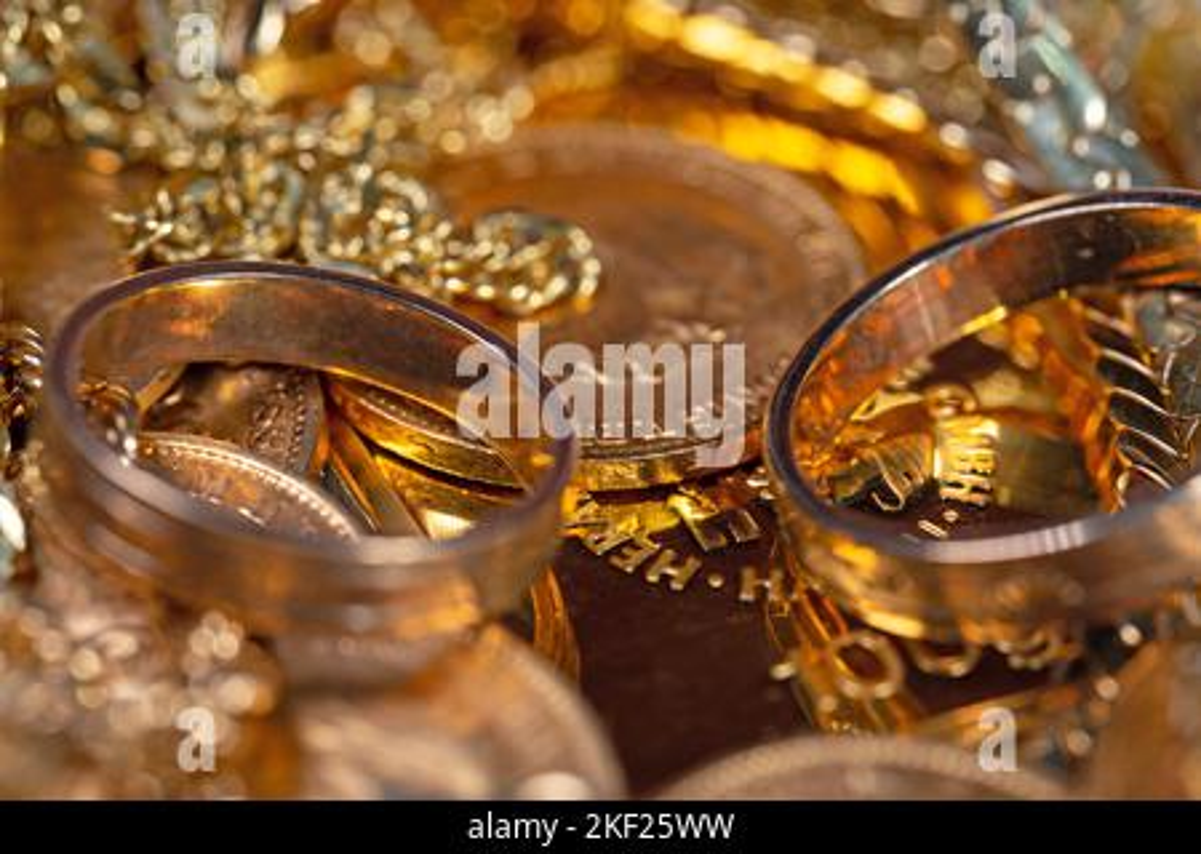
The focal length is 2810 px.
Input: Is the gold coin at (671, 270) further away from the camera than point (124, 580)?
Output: Yep
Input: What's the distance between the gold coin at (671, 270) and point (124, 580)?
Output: I get 3.5 cm.
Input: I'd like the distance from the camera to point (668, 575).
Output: Approximately 11.9 cm.
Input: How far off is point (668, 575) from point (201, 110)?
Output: roughly 3.5 cm
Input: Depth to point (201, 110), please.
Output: 13.6 cm or so.
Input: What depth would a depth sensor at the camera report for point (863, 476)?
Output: Point (863, 476) sits about 12.2 cm away.
